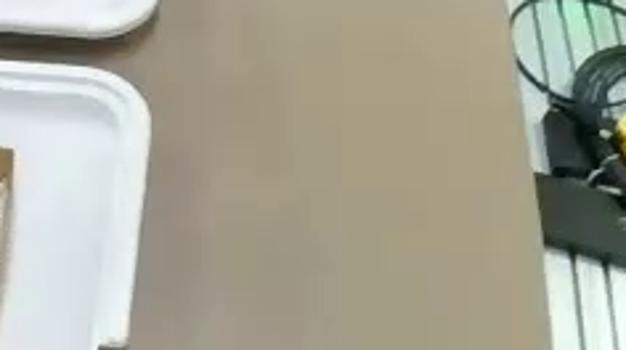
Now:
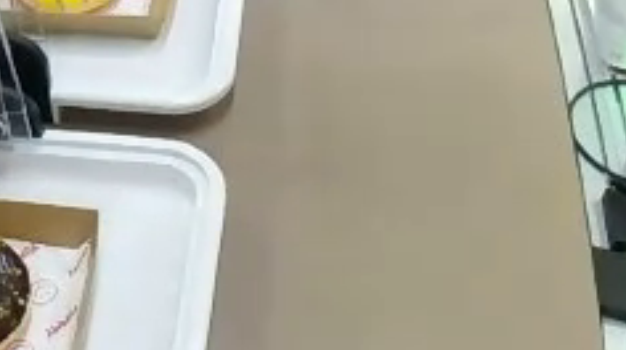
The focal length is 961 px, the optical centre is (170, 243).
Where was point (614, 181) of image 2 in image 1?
[555, 102]
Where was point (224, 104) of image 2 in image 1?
[147, 27]
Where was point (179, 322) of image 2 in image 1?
[101, 271]
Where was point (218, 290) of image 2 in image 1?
[143, 232]
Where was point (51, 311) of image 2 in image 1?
out of view
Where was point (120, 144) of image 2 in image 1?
[37, 73]
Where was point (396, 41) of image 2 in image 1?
out of view
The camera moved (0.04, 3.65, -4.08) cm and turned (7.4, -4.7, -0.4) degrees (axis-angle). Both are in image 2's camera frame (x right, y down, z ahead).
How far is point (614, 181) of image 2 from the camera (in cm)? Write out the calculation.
Same point in image 1: (555, 102)
Lens distortion: too large to triangulate
Estimated depth ≈ 81.2 cm
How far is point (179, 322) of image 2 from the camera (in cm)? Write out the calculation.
Same point in image 1: (101, 271)
Lens distortion: small
Without the rotation = (101, 271) rotated by (-7.4, 4.7, 0.4) degrees = (179, 396)
Disparity in y = 396 − 322 = 74 px
Pixels from centre = 396 − 243 = 153 px
Depth = (focal length × move down − pixels from centre × move ahead) ÷ disparity = (961 × 3.65 − 153 × (-4.08)) ÷ 74 = (3507.65 − (-624.24)) ÷ 74 = 4131.89 ÷ 74 = 55.8 cm
